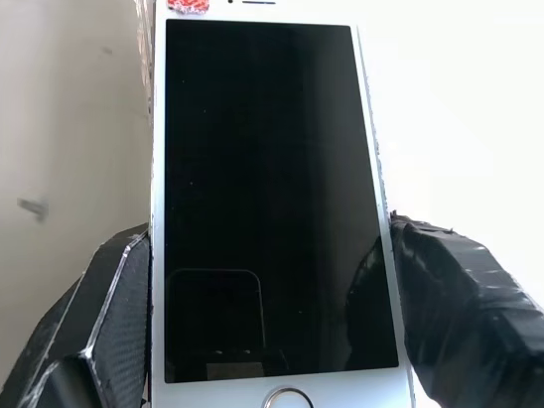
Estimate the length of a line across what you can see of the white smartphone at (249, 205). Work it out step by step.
True size ≈ 5.4 cm
Opposite edges: (152, 205), (383, 205)
Size in pixels = 383 - 152 = 231 px
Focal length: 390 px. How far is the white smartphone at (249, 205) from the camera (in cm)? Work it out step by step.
Depth = focal length × true size / size in pixels = 390 × 5.4 / 231 = 9.1 cm
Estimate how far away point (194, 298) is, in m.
0.08
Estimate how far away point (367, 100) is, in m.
0.10
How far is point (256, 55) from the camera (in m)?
0.10
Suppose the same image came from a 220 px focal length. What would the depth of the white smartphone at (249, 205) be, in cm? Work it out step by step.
Depth = focal length × true size / size in pixels = 220 × 5.4 / 231 = 5.1 cm
